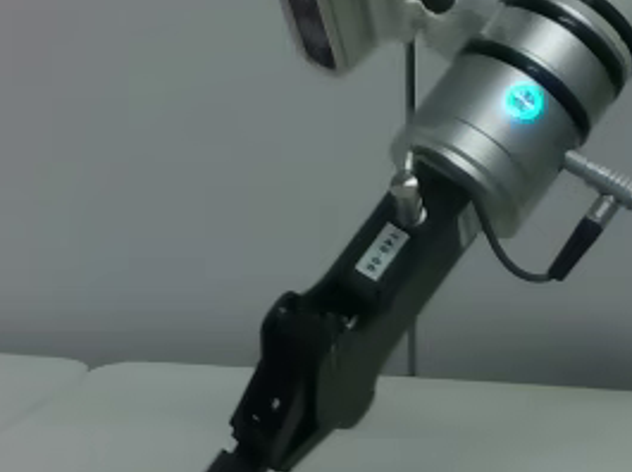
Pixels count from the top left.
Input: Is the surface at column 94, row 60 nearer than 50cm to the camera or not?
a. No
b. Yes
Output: a
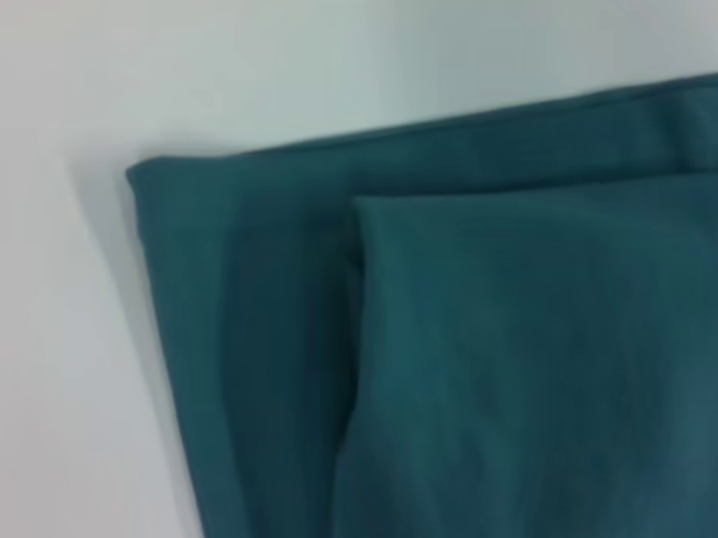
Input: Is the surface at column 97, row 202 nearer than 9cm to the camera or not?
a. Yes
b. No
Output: b
